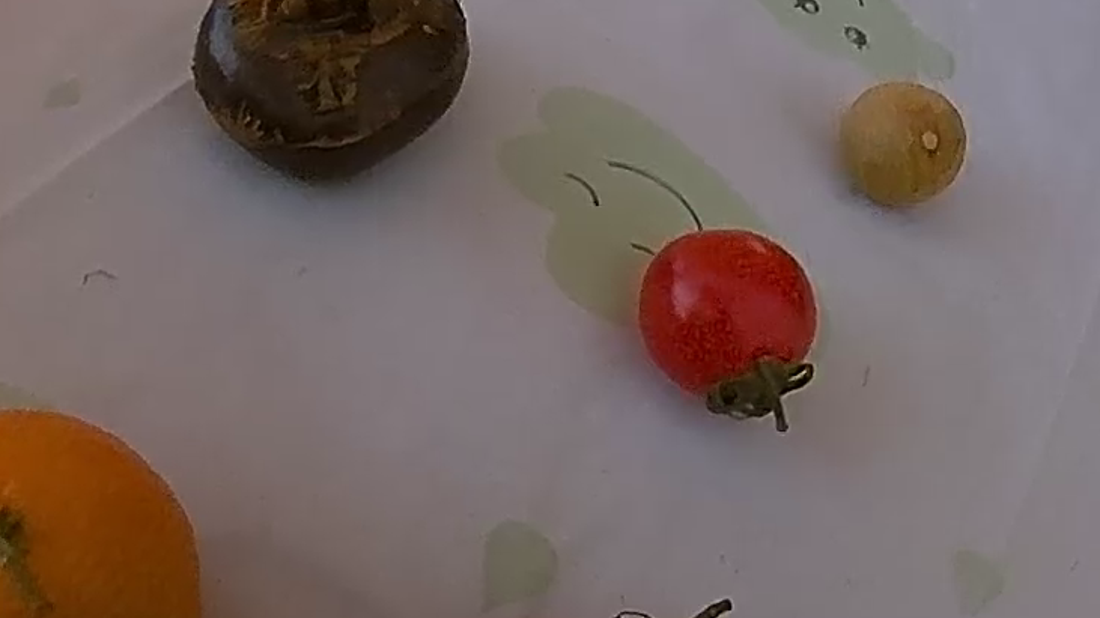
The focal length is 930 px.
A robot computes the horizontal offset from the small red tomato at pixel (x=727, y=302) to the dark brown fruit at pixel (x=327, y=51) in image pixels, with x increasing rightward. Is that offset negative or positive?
Negative
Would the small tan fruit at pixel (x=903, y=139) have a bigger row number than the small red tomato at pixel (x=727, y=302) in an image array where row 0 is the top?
No
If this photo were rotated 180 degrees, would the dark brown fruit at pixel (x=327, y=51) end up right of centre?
Yes
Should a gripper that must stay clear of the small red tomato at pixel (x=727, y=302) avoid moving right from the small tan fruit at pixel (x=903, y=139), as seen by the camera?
No
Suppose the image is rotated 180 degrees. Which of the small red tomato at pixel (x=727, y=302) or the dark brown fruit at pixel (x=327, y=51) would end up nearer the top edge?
The small red tomato
